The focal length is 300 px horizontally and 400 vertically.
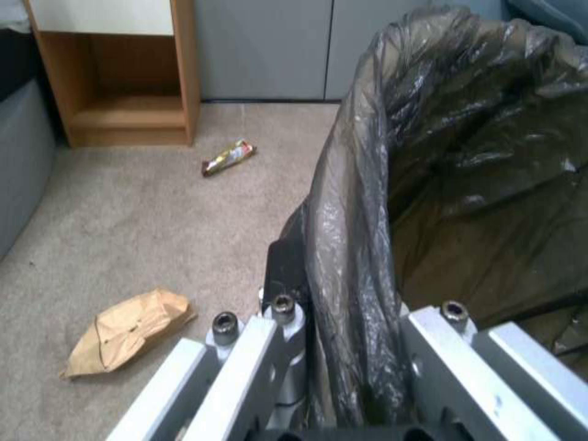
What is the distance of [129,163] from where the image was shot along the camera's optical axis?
91.0 cm

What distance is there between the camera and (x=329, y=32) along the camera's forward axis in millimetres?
1175

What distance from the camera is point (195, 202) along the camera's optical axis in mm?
817

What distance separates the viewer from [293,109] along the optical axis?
1.25 meters

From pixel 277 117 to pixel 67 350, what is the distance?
0.88 metres

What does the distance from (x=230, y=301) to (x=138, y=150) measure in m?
0.58

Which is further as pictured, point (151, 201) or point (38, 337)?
point (151, 201)

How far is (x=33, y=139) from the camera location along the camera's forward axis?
0.74 meters

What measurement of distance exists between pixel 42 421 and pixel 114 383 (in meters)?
0.10

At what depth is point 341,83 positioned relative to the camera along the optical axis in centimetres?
128.3

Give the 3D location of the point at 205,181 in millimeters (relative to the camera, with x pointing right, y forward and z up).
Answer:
(-259, 884, 98)

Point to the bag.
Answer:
(466, 154)

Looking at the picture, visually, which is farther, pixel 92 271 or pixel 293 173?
pixel 293 173

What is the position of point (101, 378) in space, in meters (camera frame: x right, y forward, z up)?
(-0.327, 0.508, -0.193)

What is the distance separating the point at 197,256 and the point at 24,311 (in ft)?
1.05

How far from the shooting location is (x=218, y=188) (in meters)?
0.87

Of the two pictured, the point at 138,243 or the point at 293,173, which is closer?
the point at 138,243

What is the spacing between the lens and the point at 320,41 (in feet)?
3.90
